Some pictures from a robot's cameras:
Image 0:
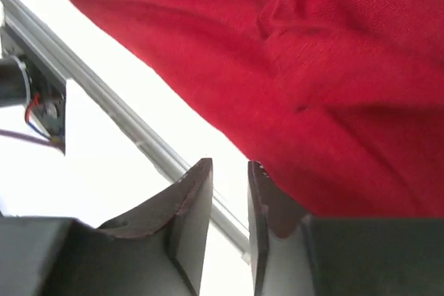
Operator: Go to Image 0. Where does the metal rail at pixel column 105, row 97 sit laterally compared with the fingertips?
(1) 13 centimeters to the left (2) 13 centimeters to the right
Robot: 1
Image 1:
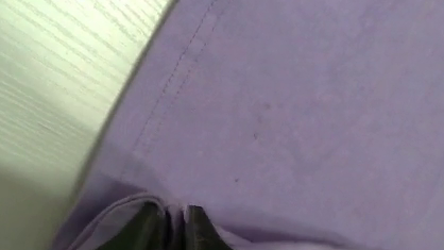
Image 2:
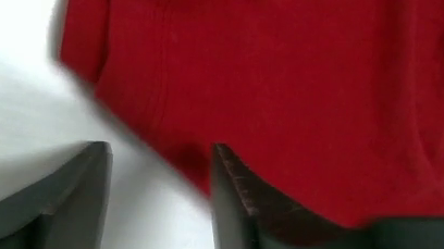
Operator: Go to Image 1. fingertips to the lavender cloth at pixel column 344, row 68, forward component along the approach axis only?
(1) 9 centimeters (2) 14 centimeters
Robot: 1
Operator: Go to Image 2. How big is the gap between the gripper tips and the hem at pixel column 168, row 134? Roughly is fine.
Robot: 1 centimeter
